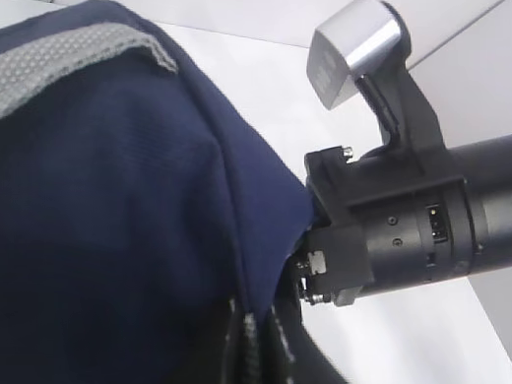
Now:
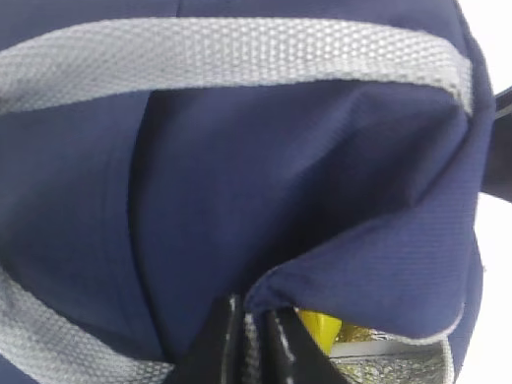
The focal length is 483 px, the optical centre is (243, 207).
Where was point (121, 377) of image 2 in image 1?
out of view
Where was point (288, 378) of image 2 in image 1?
on the gripper
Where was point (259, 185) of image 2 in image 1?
out of view
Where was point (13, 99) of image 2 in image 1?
out of view
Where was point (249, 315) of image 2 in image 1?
moved
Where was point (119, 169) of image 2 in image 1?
out of view
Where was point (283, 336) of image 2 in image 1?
on the gripper
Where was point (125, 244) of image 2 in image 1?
out of view
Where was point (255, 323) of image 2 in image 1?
moved
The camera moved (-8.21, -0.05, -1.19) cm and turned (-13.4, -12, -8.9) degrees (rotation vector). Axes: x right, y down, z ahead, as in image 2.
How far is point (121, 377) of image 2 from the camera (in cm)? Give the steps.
Same point in image 1: out of view, so can't triangulate
Depth by eye ≈ 12.7 cm
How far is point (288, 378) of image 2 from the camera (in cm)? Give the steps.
Same point in image 1: it moves with the camera, so can't triangulate
Depth by eye ≈ 8.4 cm
